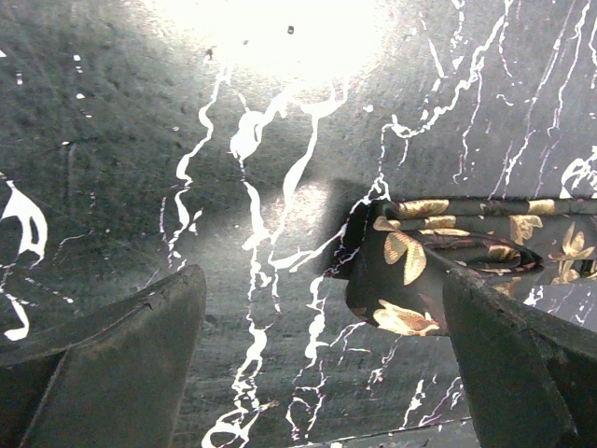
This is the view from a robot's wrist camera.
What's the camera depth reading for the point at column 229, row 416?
approx. 22.4 centimeters
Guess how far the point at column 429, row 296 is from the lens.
approx. 17.0 centimeters
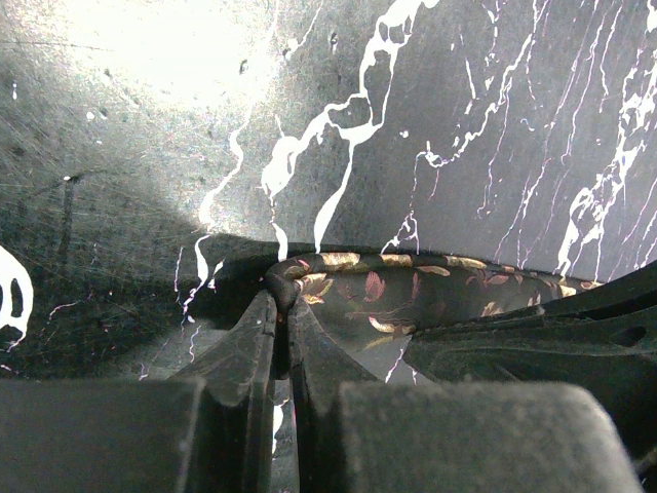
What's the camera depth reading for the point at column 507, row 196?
approx. 23.7 centimeters
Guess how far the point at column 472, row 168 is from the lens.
approx. 21.2 centimeters
